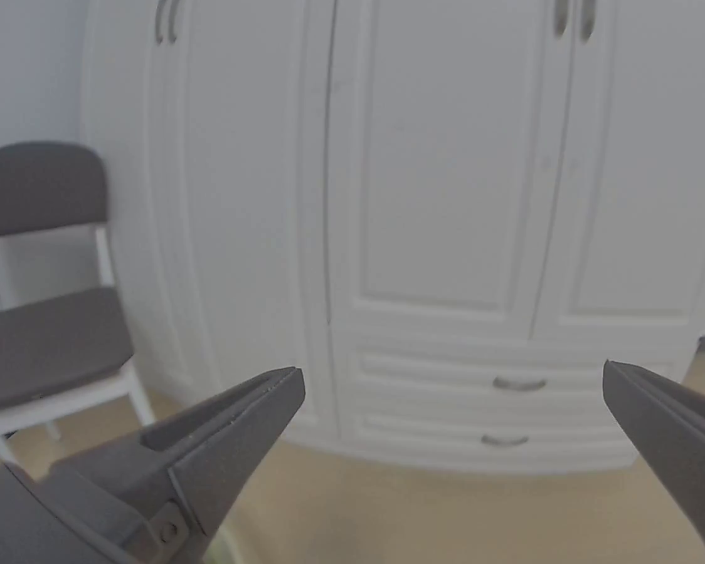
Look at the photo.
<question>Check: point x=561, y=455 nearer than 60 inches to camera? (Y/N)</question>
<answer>Y</answer>
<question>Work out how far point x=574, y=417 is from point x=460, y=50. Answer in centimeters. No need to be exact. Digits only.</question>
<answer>78</answer>
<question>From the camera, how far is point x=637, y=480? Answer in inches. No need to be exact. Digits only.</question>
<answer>24</answer>
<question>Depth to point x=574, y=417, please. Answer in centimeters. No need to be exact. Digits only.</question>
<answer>61</answer>
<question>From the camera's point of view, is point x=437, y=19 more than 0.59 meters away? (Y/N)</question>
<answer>N</answer>
